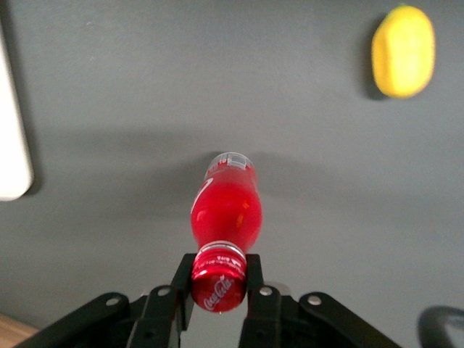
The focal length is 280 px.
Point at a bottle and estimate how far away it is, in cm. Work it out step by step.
Location: (226, 215)
Edge pixels: (193, 232), (259, 232)
Apparent size = 259 − 193 = 66 px
Real size ≈ 4.2 cm
Distance = focal length × real size ÷ apparent size = 280 × 4.2 ÷ 66 = 17.8 cm
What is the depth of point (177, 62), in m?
0.314
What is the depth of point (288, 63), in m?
0.313
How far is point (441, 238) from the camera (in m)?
0.381
